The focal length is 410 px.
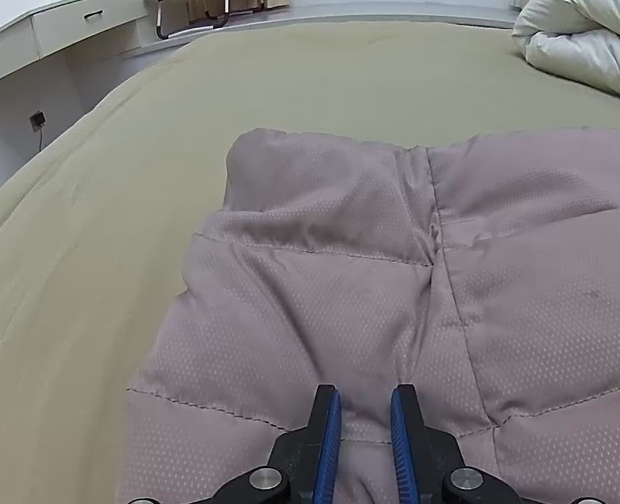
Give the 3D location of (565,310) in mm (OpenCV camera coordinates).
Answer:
(87, 18, 120)

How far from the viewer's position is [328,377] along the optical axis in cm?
13.0

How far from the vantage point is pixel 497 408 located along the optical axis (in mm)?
111

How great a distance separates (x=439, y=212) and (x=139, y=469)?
0.514 feet

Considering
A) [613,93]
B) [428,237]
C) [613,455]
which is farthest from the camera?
[613,93]

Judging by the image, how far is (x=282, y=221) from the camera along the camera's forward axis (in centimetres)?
17.7

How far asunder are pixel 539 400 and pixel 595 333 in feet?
0.103

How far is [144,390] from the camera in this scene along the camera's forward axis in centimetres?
12.6

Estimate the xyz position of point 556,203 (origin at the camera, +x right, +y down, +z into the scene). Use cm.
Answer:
(10.9, -2.5, 15.8)

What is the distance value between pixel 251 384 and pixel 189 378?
2.2cm

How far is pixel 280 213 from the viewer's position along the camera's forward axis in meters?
0.178

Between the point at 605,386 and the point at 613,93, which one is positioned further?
the point at 613,93

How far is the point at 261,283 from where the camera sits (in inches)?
6.20

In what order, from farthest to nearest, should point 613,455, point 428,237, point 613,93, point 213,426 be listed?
point 613,93
point 428,237
point 213,426
point 613,455

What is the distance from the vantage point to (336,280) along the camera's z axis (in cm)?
15.7

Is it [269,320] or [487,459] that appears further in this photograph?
[269,320]

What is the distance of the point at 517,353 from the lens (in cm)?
11.8

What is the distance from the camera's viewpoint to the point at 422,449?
0.083 m

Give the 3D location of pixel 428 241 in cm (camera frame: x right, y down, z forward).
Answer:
(4.9, -0.5, 16.6)

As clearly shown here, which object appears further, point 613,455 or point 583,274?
point 583,274

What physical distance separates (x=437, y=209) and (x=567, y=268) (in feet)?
0.213

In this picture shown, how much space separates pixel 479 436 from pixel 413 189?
114mm

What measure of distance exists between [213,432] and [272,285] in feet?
0.201
